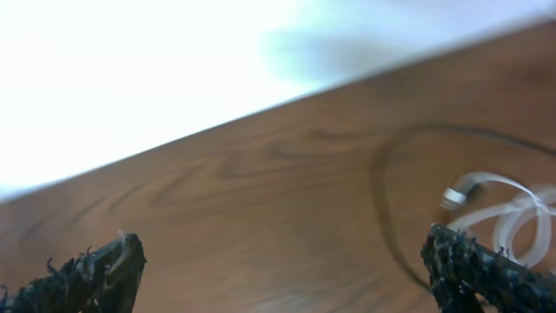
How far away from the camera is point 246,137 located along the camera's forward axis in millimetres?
504

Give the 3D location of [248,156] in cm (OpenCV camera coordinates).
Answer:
(-4.7, 0.1, 49.1)

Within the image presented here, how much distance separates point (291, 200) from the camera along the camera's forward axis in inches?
17.51

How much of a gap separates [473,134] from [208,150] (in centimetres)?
42.5

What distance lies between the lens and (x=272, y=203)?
45.1cm

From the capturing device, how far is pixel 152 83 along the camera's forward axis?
390mm

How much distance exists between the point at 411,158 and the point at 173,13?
1.208ft

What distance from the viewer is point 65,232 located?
1.771 ft

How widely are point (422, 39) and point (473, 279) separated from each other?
0.439 metres

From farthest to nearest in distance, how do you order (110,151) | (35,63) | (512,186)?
(110,151)
(512,186)
(35,63)

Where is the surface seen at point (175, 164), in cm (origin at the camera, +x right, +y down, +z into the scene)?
(-18.5, 1.8, 52.4)

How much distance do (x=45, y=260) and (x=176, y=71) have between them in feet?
1.511

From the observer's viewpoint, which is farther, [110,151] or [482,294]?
[110,151]

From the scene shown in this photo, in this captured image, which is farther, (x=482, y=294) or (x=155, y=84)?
(x=155, y=84)

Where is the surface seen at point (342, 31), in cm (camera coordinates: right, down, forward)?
(9.0, -16.5, 37.5)

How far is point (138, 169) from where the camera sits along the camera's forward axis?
0.544 metres

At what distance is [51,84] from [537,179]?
2.104 ft

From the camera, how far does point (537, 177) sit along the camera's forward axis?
0.368m

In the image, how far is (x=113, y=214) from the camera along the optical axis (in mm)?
525

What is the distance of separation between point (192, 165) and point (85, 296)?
45.7 centimetres

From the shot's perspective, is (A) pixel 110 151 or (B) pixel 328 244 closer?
(B) pixel 328 244

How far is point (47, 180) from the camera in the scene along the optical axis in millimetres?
589

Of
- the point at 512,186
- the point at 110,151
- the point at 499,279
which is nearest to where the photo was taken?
the point at 499,279
